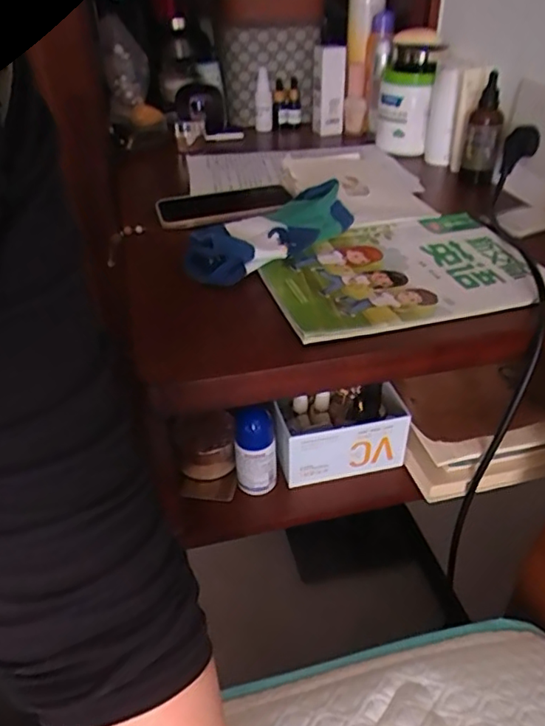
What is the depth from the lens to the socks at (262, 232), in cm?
60.1
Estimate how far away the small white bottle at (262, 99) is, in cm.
96.9
